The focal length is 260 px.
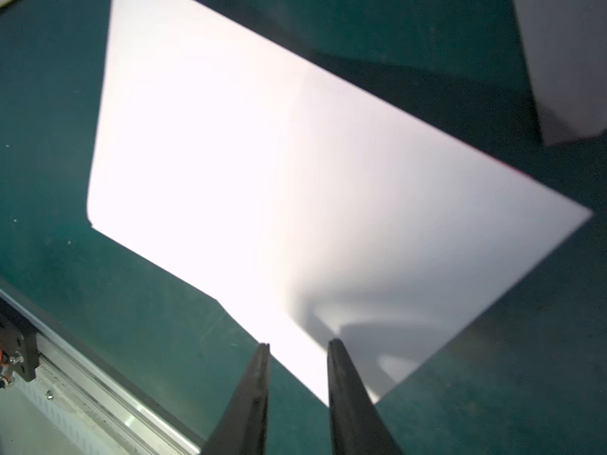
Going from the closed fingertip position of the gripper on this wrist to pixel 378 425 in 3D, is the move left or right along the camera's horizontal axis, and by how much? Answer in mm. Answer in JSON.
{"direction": "right", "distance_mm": 22}

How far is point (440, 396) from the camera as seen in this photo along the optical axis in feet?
0.384

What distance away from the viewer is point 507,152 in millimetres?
86

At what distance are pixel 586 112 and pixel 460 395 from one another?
4.13 inches

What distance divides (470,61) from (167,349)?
0.732 feet

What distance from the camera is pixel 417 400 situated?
0.399 ft

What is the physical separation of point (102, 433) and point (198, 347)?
185mm

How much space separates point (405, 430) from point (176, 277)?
14.4cm

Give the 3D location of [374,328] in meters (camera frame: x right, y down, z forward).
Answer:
(0.028, 0.037, 0.104)

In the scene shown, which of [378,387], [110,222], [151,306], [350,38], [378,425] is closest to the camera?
[378,425]

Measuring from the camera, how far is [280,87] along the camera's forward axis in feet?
0.295

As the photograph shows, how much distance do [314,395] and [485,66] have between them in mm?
155

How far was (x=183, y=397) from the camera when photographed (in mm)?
189

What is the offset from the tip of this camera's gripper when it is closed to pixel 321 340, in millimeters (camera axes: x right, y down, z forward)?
(12, 1, 20)

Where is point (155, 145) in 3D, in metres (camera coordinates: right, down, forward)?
(-0.069, -0.036, 0.113)

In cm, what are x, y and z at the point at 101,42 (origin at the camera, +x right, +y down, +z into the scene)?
(-11.1, -9.5, 12.9)

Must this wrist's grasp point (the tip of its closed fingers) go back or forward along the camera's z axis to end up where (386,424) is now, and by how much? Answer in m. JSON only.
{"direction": "forward", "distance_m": 0.033}

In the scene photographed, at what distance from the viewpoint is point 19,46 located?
0.155 metres

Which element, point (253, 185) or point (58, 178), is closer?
point (253, 185)

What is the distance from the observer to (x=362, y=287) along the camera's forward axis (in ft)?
0.335

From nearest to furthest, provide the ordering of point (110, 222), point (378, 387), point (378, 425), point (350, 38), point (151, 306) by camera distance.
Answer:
1. point (378, 425)
2. point (350, 38)
3. point (378, 387)
4. point (110, 222)
5. point (151, 306)

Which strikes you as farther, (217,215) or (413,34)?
(217,215)

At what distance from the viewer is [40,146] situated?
175 millimetres

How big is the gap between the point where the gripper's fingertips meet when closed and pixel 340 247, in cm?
4.3

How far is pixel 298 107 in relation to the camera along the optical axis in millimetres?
90

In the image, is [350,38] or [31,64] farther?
[31,64]

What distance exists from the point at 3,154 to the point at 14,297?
14.8cm
